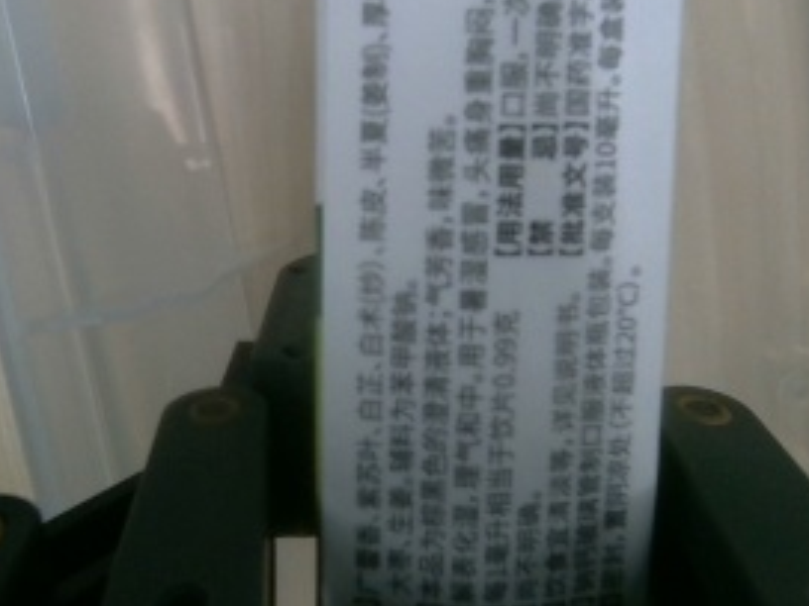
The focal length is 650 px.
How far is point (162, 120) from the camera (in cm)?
17.9
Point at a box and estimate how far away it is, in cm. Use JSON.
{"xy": [495, 248], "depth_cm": 5.9}
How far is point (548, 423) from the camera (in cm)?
6.2
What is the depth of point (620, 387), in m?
0.06
